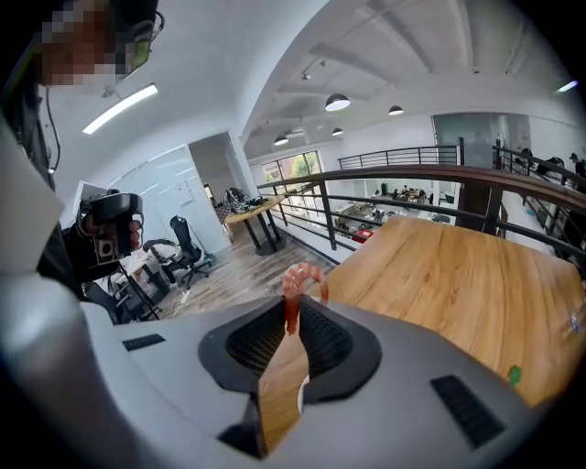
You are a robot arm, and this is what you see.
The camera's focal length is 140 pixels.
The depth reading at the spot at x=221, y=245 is 279 cm.
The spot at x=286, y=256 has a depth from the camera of 195 cm.
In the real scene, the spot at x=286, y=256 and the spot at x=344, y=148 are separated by 631 cm, point to point.
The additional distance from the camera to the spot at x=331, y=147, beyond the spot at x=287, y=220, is 335 cm.
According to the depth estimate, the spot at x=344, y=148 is 574 cm from the camera.
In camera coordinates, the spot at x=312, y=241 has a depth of 186 cm.
